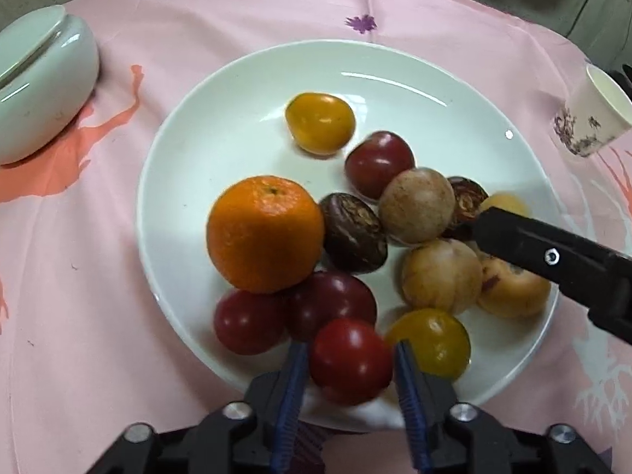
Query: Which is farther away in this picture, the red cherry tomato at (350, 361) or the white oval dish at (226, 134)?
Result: The white oval dish is further.
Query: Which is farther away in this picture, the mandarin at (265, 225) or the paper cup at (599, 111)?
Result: The paper cup is further.
